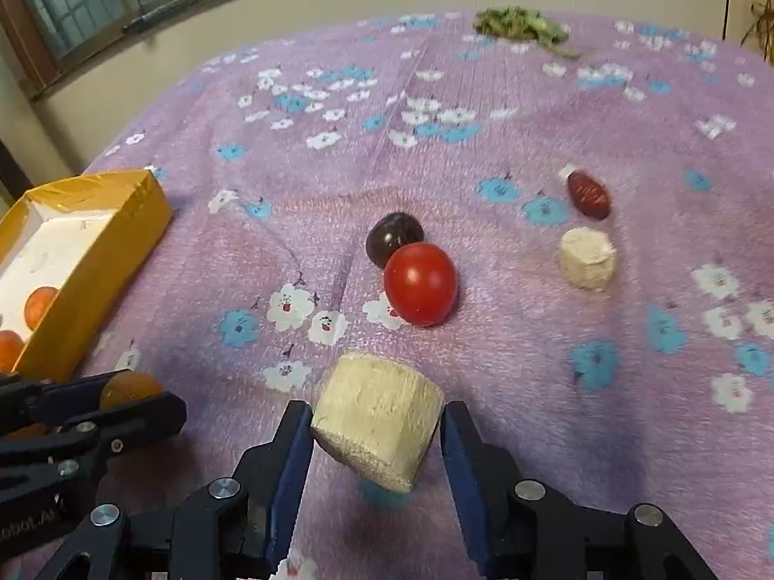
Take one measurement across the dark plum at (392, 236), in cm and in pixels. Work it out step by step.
True size: about 2.7 cm
Opposite edges: (367, 254), (416, 220)
Size in the image = sqrt((416 - 367)^2 + (254 - 220)^2) = 60 px
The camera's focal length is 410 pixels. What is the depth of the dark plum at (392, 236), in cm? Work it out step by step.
Depth = focal length * true size / size in the image = 410 * 2.7 / 60 = 18.4 cm
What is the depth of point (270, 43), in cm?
52.5
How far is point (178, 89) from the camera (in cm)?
48.7
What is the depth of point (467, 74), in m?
0.310
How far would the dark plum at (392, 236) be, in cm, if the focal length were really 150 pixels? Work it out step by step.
Depth = focal length * true size / size in the image = 150 * 2.7 / 60 = 6.8 cm
